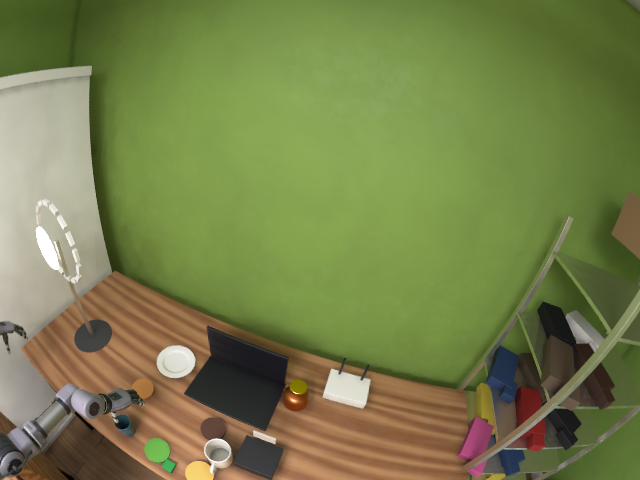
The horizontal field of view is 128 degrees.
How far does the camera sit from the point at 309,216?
43.59 inches

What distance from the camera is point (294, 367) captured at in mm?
1188

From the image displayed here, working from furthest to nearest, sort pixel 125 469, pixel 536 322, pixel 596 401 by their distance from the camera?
1. pixel 125 469
2. pixel 536 322
3. pixel 596 401

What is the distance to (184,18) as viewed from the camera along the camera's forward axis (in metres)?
0.84

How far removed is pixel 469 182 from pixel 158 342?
1.46 m

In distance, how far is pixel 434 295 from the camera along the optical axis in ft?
3.66

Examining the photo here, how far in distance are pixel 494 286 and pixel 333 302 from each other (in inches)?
27.99

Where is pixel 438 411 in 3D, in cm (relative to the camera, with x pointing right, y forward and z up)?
(53.3, 104.9, -77.1)

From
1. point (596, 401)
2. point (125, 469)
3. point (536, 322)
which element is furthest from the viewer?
point (125, 469)

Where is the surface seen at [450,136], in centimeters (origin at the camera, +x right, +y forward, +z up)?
(43.3, 83.9, 34.4)

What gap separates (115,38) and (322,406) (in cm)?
200.9

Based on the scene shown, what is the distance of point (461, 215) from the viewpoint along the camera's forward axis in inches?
37.20

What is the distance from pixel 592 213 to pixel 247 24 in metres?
1.52

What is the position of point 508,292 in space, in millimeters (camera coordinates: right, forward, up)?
(799, 1017, -222)

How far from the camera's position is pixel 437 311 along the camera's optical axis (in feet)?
3.76

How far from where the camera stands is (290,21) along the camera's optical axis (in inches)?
31.05

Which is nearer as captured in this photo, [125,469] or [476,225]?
[476,225]

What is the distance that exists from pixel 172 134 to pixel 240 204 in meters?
0.46

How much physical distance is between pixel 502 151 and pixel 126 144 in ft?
5.51

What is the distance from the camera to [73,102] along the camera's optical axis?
0.89 metres

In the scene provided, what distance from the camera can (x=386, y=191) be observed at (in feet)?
3.23

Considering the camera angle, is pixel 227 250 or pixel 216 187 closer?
pixel 216 187
